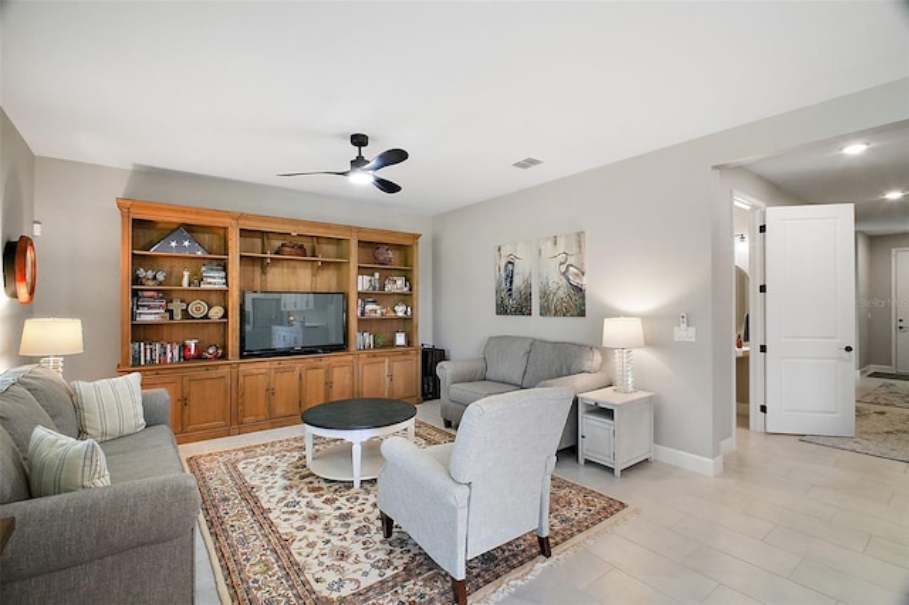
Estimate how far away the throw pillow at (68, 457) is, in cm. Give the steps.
Opposite edges: (25, 464), (107, 464)
Physical size ≈ 31.6 cm
Size in pixels = 107 - 25 = 82 px
Focal length ≈ 420 px
Distance from the camera = focal length × physical size / size in pixels = 420 × 31.6 / 82 = 161.9 cm
